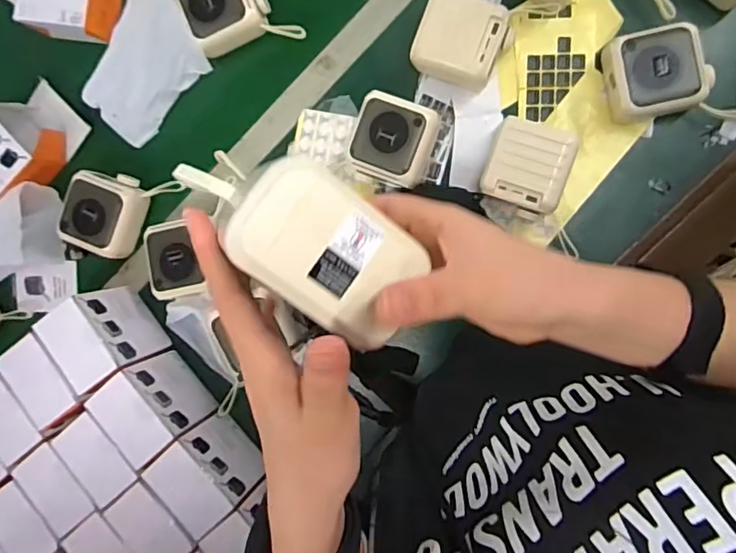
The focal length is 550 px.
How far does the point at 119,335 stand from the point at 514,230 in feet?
1.589

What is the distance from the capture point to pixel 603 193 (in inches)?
24.31

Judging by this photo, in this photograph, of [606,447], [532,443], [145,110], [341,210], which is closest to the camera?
[341,210]

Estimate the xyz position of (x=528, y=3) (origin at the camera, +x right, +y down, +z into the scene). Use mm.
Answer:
(188, -319, 620)

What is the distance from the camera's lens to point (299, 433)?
0.847ft

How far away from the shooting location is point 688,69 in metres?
0.549

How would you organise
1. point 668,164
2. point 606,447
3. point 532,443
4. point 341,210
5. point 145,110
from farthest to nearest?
point 145,110, point 668,164, point 532,443, point 606,447, point 341,210

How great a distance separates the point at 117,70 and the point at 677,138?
0.663 meters

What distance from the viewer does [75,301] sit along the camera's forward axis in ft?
2.142

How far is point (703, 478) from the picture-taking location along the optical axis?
0.235 meters

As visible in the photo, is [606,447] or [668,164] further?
[668,164]

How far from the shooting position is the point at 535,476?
12.16 inches

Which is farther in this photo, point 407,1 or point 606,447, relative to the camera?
point 407,1

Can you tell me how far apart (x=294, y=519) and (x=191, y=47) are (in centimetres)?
58.0

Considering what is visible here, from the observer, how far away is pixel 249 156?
0.705 meters

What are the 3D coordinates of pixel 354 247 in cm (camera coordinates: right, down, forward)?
(-0.5, -1.3, 23.3)

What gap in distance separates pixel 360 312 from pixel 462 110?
469 millimetres

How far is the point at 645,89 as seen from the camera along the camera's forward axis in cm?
56.0

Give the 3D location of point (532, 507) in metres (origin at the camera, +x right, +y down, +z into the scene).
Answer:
(0.087, 0.121, 0.294)

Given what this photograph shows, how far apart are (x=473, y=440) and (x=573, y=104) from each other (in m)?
0.427

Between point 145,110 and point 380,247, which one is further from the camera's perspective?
point 145,110

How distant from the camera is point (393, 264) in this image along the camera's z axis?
240mm

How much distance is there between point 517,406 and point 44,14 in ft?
2.432
